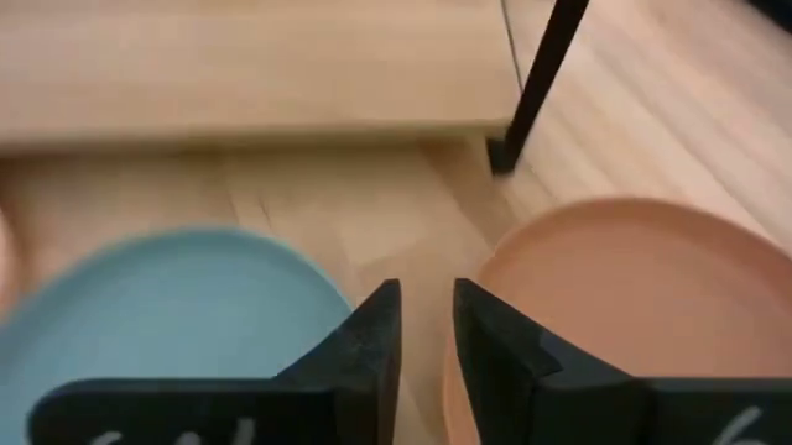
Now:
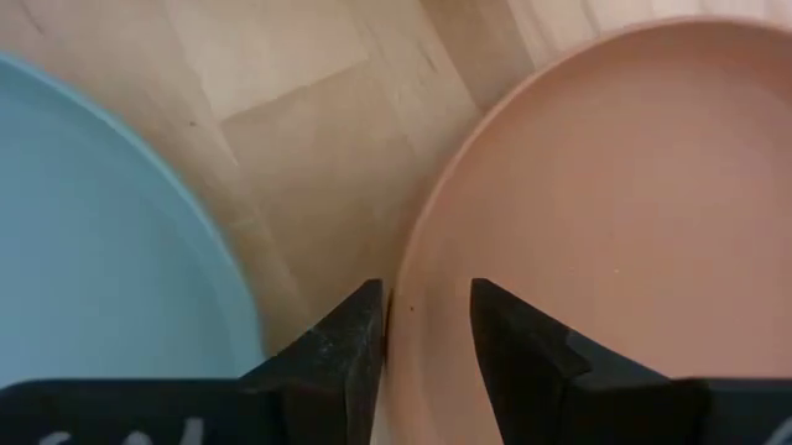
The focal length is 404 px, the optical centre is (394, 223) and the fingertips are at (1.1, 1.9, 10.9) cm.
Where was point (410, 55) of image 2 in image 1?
[455, 231]
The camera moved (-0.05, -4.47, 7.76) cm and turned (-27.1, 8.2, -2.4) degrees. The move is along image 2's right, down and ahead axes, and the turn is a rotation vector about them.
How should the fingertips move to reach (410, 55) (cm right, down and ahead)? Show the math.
In image 1: (455, 231)
Lens distortion: small
Corrected for the turn = (455, 231) rotated by (27.1, -8.2, 2.4) degrees = (403, 29)
Parallax in y = 29 - 55 = -26 px
Pixels from centre = 29 - 223 = -194 px
Depth = (focal length · move down - pixels from centre · move ahead) / parallax = (404 · (-4.47) - (-194) · 7.76) / (-26) = (-1805.88 - (-1505.44)) / (-26) = -300.44 / (-26) = 11.6 cm
Right of the camera = (x - centre x) · depth / focal length = (410 - 394) · 11.6 / 404 = 0.5 cm
Down from the camera = (y - centre y) · depth / focal length = (55 - 223) · 11.6 / 404 = -4.8 cm
Offset = (right, down, depth) - fingertips = (0.5, -4.8, 11.6) - (1.1, 1.9, 10.9) = (-0.6, -6.7, 0.7) cm
Is that point where the fingertips would close? no
